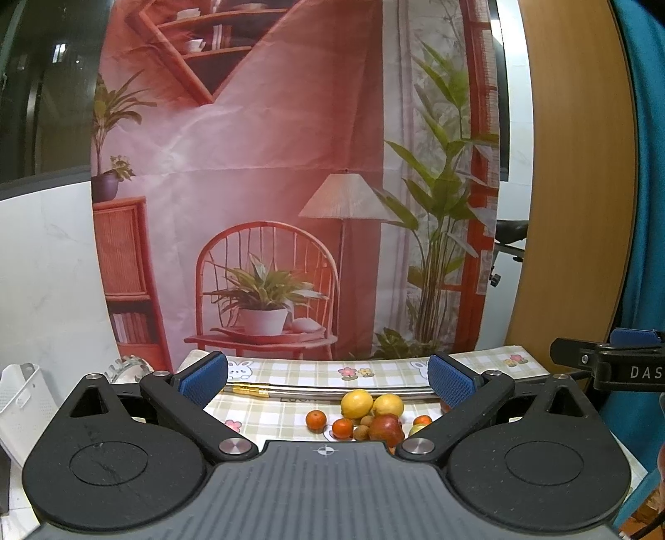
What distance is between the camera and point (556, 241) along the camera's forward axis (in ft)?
2.149

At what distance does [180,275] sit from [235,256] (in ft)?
0.575

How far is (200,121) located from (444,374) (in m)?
0.830

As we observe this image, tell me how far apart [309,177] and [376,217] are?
20.9 cm

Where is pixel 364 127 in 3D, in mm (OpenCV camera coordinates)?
(100, -406, 748)

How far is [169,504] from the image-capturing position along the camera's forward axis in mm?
39

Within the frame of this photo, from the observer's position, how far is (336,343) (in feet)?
3.092

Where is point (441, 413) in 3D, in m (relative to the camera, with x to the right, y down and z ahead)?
(0.229, 0.263, 0.554)

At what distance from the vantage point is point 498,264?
1136mm

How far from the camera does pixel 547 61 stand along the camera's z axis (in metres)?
0.518

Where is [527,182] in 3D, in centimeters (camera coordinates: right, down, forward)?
(91.2, -45.0, 115.3)

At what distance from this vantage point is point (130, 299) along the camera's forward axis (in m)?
0.810

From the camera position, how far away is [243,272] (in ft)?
2.748

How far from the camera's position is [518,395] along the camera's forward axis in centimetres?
8.0

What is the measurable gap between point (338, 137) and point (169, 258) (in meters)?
0.565

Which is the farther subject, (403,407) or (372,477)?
(403,407)

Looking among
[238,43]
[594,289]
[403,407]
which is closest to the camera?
[403,407]

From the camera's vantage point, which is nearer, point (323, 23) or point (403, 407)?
point (403, 407)

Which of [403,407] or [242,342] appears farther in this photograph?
[242,342]

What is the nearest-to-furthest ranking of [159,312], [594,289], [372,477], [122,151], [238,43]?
[372,477]
[594,289]
[238,43]
[122,151]
[159,312]

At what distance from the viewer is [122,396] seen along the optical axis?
8.0cm

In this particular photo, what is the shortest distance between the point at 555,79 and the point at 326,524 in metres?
0.969

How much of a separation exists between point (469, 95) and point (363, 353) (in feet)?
2.864
